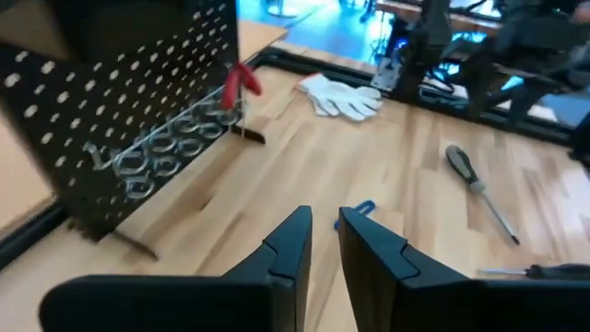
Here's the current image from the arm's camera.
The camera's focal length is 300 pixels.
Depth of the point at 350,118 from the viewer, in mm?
608 mm
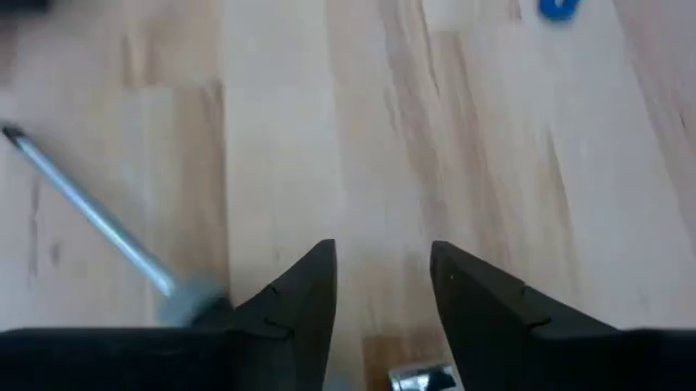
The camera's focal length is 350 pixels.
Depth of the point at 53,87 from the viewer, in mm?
146 mm
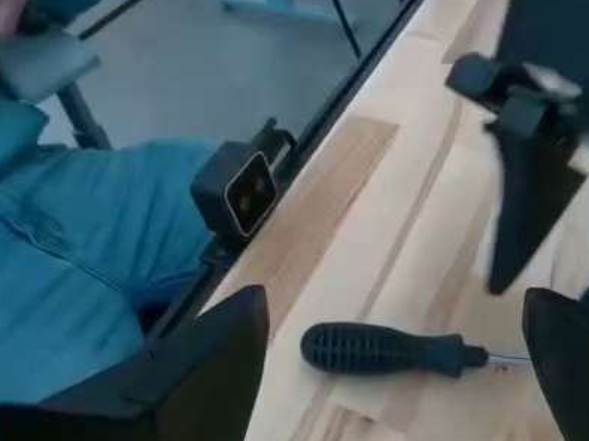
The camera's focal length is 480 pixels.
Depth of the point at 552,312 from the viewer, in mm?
86 mm
